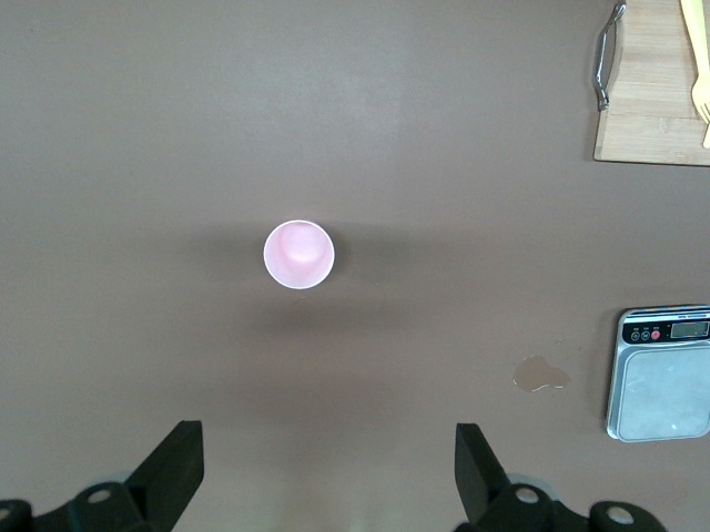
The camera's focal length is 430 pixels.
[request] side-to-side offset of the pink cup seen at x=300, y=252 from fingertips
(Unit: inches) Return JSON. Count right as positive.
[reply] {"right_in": -2.5}
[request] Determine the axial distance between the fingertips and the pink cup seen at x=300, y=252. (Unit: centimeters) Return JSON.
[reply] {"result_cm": 38.5}
